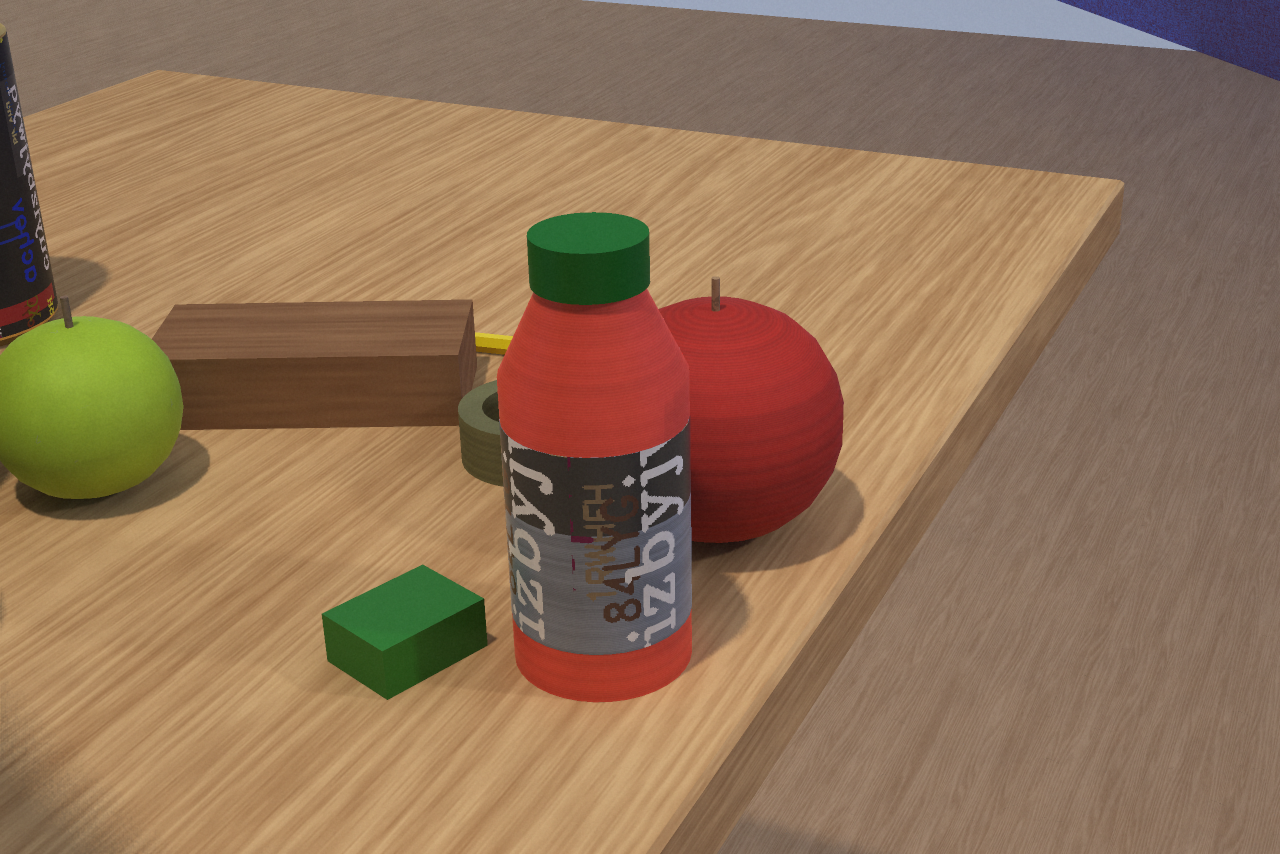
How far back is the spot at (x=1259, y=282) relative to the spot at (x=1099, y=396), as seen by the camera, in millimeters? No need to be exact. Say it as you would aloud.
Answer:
Four hundred sixteen millimetres
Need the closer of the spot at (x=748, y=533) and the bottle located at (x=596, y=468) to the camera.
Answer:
The bottle located at (x=596, y=468)
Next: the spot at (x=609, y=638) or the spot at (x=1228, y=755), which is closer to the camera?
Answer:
The spot at (x=609, y=638)
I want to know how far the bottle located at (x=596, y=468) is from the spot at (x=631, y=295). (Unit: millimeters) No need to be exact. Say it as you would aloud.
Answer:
Forty-three millimetres
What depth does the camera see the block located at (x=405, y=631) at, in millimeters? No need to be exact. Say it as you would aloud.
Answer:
Four hundred forty-four millimetres
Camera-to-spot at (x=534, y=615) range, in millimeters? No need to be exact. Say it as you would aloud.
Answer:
Four hundred thirty-five millimetres
